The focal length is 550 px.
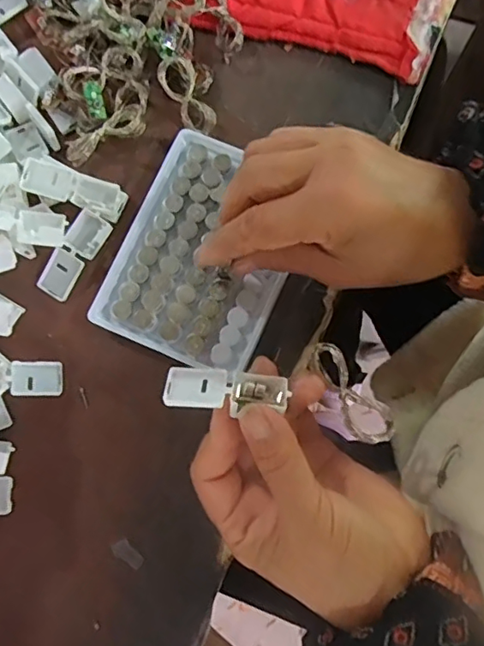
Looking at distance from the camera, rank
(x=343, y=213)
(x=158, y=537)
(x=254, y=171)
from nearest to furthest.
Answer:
(x=343, y=213) < (x=254, y=171) < (x=158, y=537)

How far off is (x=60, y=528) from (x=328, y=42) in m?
0.334

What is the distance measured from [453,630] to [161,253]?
0.233 meters

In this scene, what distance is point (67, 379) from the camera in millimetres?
319

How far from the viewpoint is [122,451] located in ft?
1.027

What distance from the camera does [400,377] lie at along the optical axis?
0.475 metres

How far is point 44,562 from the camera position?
0.302m

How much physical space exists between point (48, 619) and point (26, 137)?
0.924ft

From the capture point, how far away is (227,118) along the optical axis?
34.7 centimetres

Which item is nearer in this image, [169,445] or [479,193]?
[479,193]

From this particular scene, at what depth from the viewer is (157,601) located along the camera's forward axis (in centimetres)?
30.0

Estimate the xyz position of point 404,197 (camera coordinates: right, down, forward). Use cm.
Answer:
(7.2, -5.5, 24.1)

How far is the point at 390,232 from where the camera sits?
0.808ft

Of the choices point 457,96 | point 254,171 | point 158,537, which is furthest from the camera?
point 457,96

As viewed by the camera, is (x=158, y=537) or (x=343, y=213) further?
(x=158, y=537)

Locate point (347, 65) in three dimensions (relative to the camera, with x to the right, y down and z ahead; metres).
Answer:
(0.067, -0.164, 0.348)

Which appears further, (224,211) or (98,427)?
(98,427)

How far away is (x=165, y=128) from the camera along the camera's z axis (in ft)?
1.142

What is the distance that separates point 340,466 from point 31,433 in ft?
0.567

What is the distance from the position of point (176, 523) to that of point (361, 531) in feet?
0.377

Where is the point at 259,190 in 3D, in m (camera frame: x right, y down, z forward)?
(0.008, -0.063, 0.261)

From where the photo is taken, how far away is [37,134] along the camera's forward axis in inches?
13.45

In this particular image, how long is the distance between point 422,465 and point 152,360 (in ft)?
0.549
